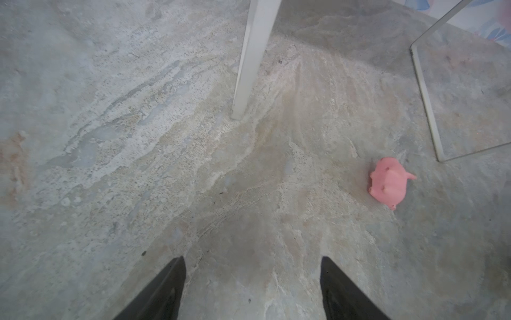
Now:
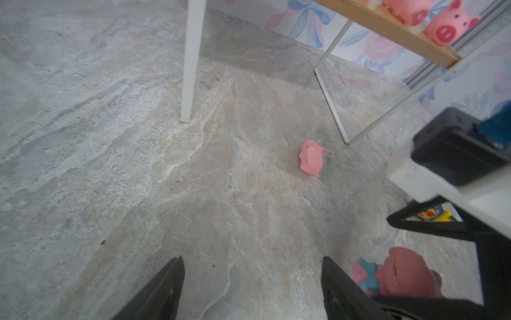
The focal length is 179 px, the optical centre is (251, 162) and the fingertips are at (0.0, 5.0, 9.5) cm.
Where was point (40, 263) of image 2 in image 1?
[90, 265]
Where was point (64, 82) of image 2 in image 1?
[119, 65]
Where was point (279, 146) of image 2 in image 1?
[345, 159]
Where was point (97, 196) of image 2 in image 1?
[142, 201]
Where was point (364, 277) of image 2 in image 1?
out of view
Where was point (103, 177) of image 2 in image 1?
[149, 180]
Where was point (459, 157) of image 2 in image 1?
out of view
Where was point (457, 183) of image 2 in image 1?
out of view
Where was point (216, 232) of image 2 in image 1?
[257, 261]
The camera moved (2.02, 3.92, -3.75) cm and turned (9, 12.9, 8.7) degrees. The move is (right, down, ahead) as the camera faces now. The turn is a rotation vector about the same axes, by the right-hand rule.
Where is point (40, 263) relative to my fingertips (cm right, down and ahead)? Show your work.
In image 1: (90, 265)
Lens distortion: small
Corrected for the turn = (90, 265) rotated by (-9, -12.9, -8.7) degrees = (-9, 388)
Disparity in y = 388 - 263 = 125 px
Pixels from centre = 388 - 162 = 226 px
Depth = (focal length * move down - pixels from centre * move ahead) / disparity = (179 * 3.92 - 226 * (-3.75)) / 125 = (701.68 - (-847.5)) / 125 = 1549.18 / 125 = 12.4 cm
Right of the camera ~ -14.7 cm
Down from the camera ~ 6.5 cm
From the fingertips = (right, down, depth) - fingertips = (-14.7, 6.5, 12.4) - (0.0, 5.0, 9.5) = (-14.7, 1.5, 2.9) cm
Between the fingers? no
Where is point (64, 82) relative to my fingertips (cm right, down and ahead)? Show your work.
In image 1: (119, 65)
Lens distortion: small
Corrected for the turn = (119, 65) rotated by (-9, -12.9, -8.7) degrees = (42, 108)
Disparity in y = 108 - 82 = 26 px
Pixels from centre = 108 - 162 = -54 px
Depth = (focal length * move down - pixels from centre * move ahead) / disparity = (179 * 3.92 - (-54) * (-3.75)) / 26 = (701.68 - 202.5) / 26 = 499.18 / 26 = 19.2 cm
Right of the camera ~ -20.2 cm
Down from the camera ~ -8.1 cm
From the fingertips = (right, down, depth) - fingertips = (-20.2, -8.1, 19.2) - (0.0, 5.0, 9.5) = (-20.2, -13.1, 9.7) cm
Between the fingers? no
